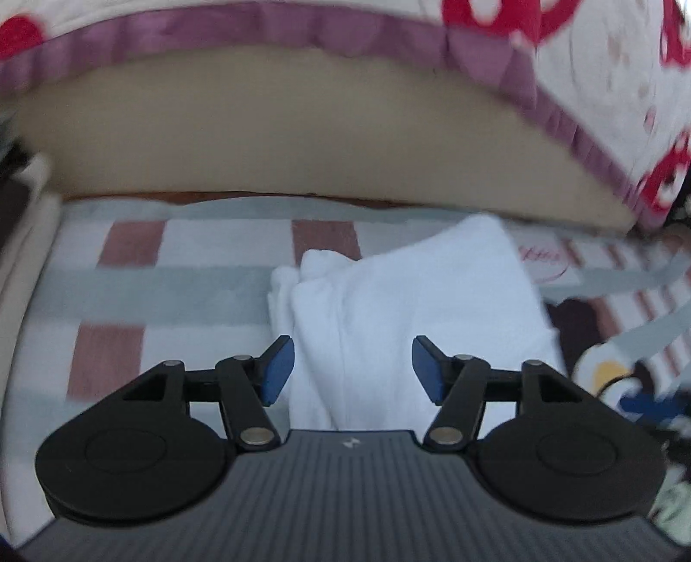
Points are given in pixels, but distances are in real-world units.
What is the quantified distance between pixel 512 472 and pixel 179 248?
35.1 cm

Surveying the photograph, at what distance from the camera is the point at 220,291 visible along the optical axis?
0.297 m

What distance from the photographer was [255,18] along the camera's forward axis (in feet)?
0.624

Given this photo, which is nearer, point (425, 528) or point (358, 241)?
point (425, 528)

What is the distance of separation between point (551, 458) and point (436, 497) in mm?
26

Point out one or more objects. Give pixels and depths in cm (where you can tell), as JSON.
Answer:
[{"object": "checked blanket", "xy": [172, 281]}, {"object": "folded white garment", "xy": [410, 302]}, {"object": "purple frill", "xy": [258, 30], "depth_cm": 20.1}]

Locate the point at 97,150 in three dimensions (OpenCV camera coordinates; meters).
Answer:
(-0.277, -0.140, 0.247)

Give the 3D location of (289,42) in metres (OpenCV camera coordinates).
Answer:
(-0.052, -0.200, 0.216)

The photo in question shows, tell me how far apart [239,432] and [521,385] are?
0.077m

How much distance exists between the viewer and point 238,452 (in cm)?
5.9

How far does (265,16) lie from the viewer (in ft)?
0.624

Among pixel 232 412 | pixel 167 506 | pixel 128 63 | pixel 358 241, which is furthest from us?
pixel 358 241

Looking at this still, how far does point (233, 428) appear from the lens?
6.4cm

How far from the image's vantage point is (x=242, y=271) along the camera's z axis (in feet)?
1.047

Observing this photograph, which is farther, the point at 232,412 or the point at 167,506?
the point at 232,412

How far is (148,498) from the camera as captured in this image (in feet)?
0.125

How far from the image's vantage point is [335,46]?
222 mm
